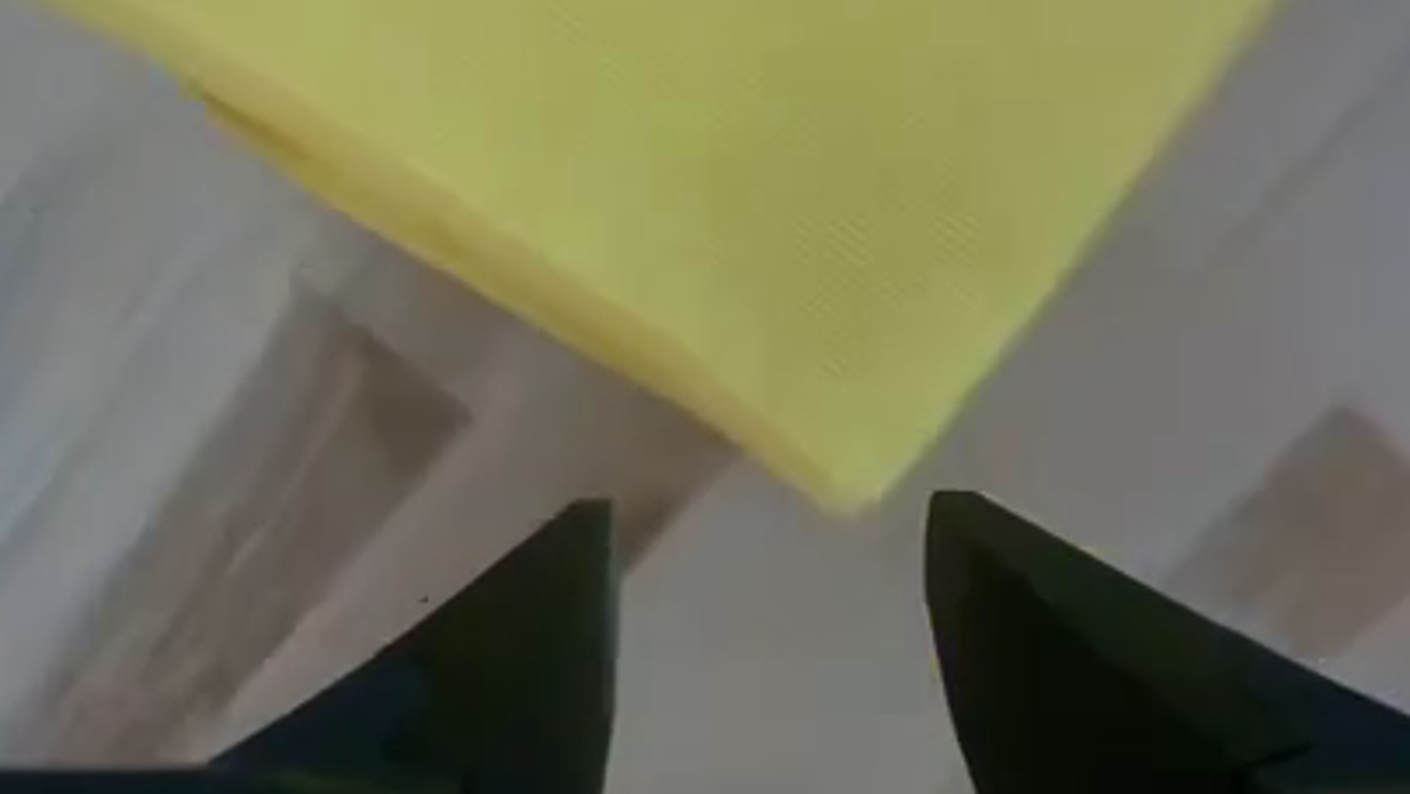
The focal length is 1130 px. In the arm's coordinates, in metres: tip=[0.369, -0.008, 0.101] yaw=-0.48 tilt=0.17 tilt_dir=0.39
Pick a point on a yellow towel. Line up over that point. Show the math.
Yellow towel: pixel (732, 8)
Where the gripper would land: (658, 330)
Gap right in the picture ≈ 0.013 m
Gap up in the picture ≈ 0.057 m
Picture right, in the arm's axes = (cos(yaw), sin(yaw)) = (cos(-0.48), sin(-0.48)) = (0.887, -0.462)
Picture up, in the arm's axes = (-sin(yaw), cos(yaw)) = (0.462, 0.887)
Move = gap right × picture right + gap up × picture up = 0.013 × (0.887, -0.462) + 0.057 × (0.462, 0.887) = (0.038, 0.045) m
Target = tip + move = (0.369, -0.008) + (0.038, 0.045) = (0.407, 0.037) m
Length of the move = √(0.038² + 0.045²) = 0.059 m
Lined up before moving (within 0.02 m)? 0.059 ≥ 0.02, so no
